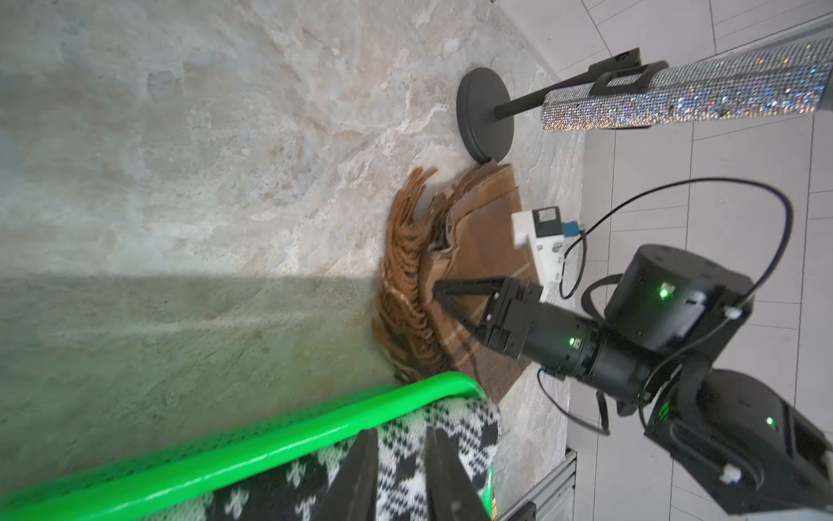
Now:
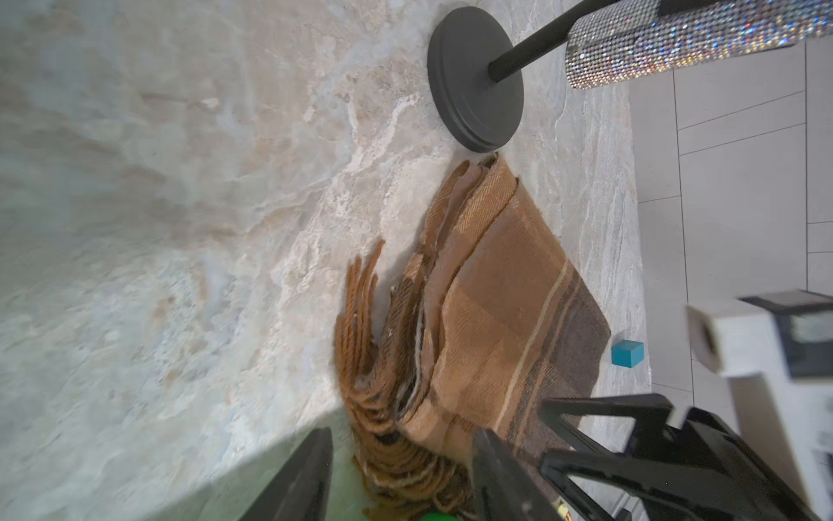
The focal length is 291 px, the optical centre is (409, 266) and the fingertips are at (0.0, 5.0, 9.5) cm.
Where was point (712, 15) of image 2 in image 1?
[612, 100]
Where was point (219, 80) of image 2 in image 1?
[343, 42]
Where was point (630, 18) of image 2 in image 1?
[576, 94]
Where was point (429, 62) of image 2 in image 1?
[459, 91]
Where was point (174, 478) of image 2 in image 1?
[248, 261]
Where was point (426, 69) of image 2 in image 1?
[456, 94]
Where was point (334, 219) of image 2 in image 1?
[382, 154]
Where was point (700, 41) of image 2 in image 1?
[607, 112]
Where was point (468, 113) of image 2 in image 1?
[476, 133]
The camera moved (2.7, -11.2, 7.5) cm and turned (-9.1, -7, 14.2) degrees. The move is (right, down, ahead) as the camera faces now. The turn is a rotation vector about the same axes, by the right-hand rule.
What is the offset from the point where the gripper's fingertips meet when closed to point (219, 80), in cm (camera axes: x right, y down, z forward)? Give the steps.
In image 1: (343, 42)
Lens distortion: small, but non-square pixels can throw off triangulation
Estimated depth ≈ 15.9 cm
Right of the camera ≈ -10.4 cm
Down from the camera ≈ -9.5 cm
From the fingertips = (right, down, depth) - fingertips = (-10.4, -9.5, 15.9) - (0.0, 5.0, 9.5) = (-10.4, -14.5, 6.4) cm
Between the fingers? no
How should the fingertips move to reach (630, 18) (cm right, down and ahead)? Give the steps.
In image 1: (576, 94)
Lens distortion: small, but non-square pixels can throw off triangulation
Estimated depth ≈ 16.1 cm
Right of the camera ≈ 12.3 cm
Down from the camera ≈ -12.9 cm
From the fingertips = (right, down, depth) - fingertips = (12.3, -12.9, 16.1) - (0.0, 5.0, 9.5) = (12.3, -17.9, 6.6) cm
Between the fingers? no
